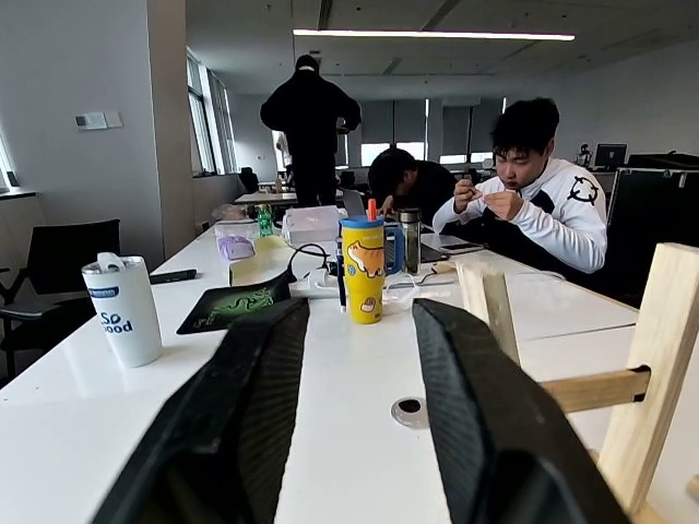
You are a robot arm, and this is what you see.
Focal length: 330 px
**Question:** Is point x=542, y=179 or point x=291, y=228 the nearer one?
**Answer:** point x=542, y=179

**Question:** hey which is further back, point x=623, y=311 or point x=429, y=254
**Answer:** point x=429, y=254

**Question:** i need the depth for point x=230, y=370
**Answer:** around 6.3 centimeters

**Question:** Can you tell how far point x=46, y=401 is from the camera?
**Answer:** around 47.5 centimeters

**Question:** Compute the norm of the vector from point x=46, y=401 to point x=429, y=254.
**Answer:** around 98.5 centimeters

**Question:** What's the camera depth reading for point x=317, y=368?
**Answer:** around 52.8 centimeters

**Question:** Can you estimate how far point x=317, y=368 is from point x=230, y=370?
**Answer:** around 48.1 centimeters

